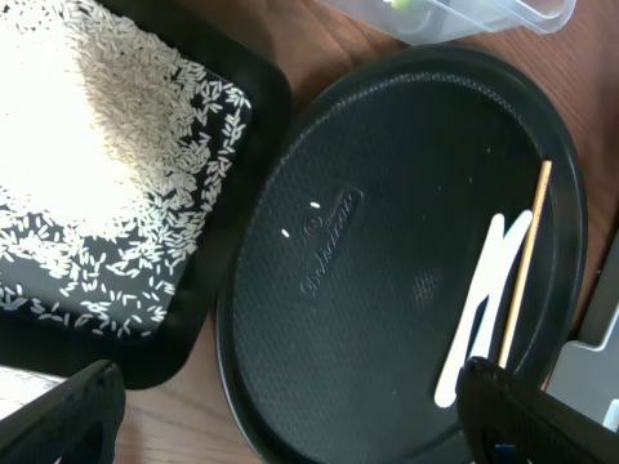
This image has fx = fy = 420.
### Find the distance between the small black tray at pixel (154, 357) and the camera.
Approx. 0.240m.

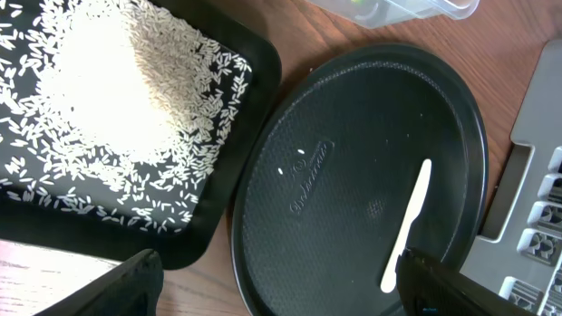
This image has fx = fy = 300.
### Find the distance between the black rectangular tray at pixel (200, 221) and the camera.
Approx. 0.255m.

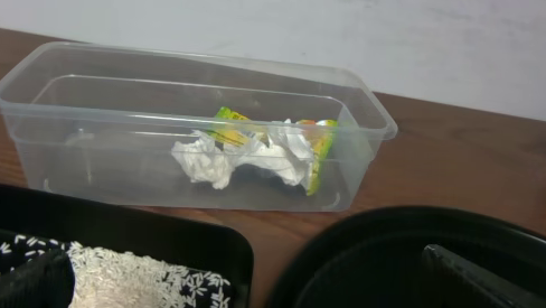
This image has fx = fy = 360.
### Find the distance between the surface at (476, 58) and the camera.
Approx. 0.571m.

